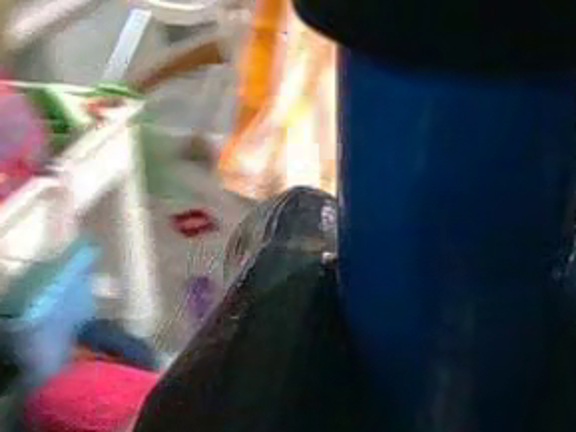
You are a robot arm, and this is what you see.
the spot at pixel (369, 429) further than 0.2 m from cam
no
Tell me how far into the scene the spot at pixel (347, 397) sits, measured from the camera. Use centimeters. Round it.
Roughly 7 cm from the viewpoint.
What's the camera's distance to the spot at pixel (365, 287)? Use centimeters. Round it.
Estimated at 7 cm.
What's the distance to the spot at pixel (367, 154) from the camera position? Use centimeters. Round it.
Depth: 6 cm.
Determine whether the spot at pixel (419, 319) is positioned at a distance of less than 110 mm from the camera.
yes
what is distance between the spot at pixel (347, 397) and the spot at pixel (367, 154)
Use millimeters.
~24 mm
